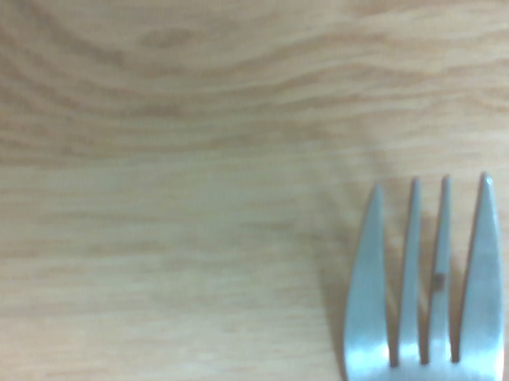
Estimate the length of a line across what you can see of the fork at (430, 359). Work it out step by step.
Physical size ≈ 2.8 cm
Endpoints: (344, 359), (503, 359)
Size in the image = 503 − 344 = 159 px
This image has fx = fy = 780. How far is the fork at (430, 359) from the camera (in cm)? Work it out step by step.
Depth = focal length × physical size / size in the image = 780 × 2.8 / 159 = 13.7 cm
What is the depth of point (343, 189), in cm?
14.1
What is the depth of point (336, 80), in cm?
14.0
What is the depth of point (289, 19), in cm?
13.9
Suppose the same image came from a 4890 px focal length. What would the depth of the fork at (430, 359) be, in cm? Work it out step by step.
Depth = focal length × physical size / size in the image = 4890 × 2.8 / 159 = 86.1 cm
